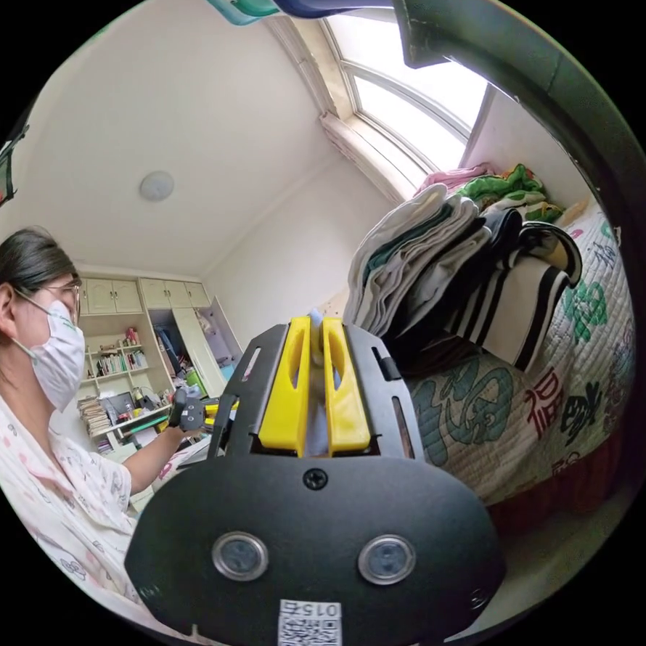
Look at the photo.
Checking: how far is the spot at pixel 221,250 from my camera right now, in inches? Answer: 159.6 in.
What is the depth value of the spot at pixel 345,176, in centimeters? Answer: 322.2 cm.
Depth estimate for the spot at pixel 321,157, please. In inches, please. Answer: 124.6 in.
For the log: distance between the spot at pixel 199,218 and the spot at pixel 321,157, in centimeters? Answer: 254.6 cm.
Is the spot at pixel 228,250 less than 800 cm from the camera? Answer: Yes.
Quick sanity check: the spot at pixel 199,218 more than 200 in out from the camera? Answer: No.
